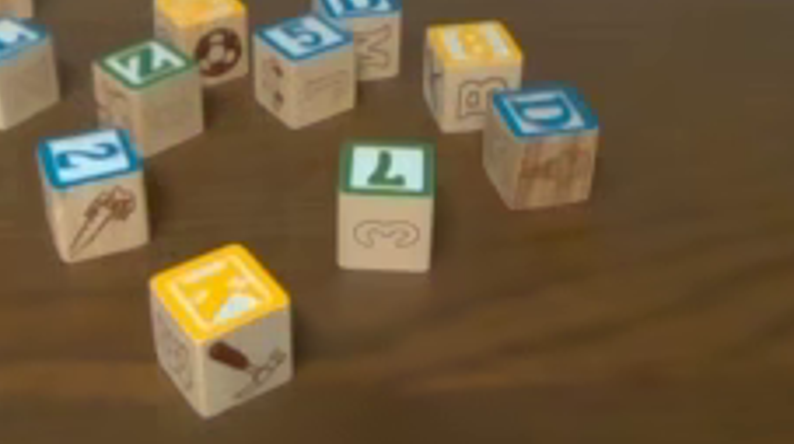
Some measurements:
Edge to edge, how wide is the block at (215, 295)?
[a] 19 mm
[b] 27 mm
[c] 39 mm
[c]
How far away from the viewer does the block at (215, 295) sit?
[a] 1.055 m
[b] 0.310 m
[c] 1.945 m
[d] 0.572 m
[b]
